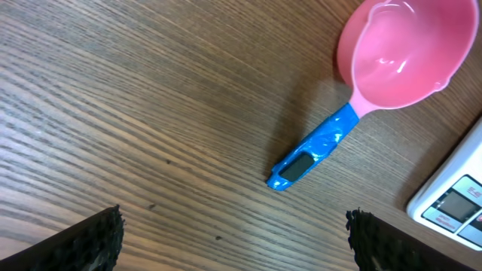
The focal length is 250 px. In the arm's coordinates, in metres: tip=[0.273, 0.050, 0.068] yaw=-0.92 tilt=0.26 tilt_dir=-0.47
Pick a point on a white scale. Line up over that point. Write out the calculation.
White scale: at (444, 208)
Spot straight below the gripper: (212, 145)
Gap right in the image ≈ 0.220 m
Gap up in the image ≈ -0.079 m
Image right, in the arm's axes = (cos(yaw), sin(yaw)) = (cos(-0.92), sin(-0.92)) = (0.606, -0.796)
Image up, in the arm's axes = (-sin(yaw), cos(yaw)) = (0.796, 0.606)
Move = gap right × image right + gap up × image up = 0.220 × (0.606, -0.796) + (-0.079) × (0.796, 0.606) = (0.070, -0.223) m
New position = tip + move = (0.273, 0.050) + (0.070, -0.223) = (0.343, -0.173) m
Distance to move = √(0.070² + (-0.223)²) = 0.234 m
Already lined up (within 0.02 m)? 0.234 ≥ 0.02, so no
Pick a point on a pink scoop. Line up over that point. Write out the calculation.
Pink scoop: at (407, 38)
Spot straight below the gripper: (212, 145)
Gap right in the image ≈ 0.134 m
Gap up in the image ≈ 0.073 m
Image right, in the arm's axes = (cos(yaw), sin(yaw)) = (cos(-0.92), sin(-0.92)) = (0.606, -0.796)
Image up, in the arm's axes = (-sin(yaw), cos(yaw)) = (0.796, 0.606)
Move = gap right × image right + gap up × image up = 0.134 × (0.606, -0.796) + 0.073 × (0.796, 0.606) = (0.139, -0.062) m
New position = tip + move = (0.273, 0.050) + (0.139, -0.062) = (0.412, -0.012) m
Distance to move = √(0.139² + (-0.062)²) = 0.152 m
Already lined up (within 0.02 m)? 0.152 ≥ 0.02, so no
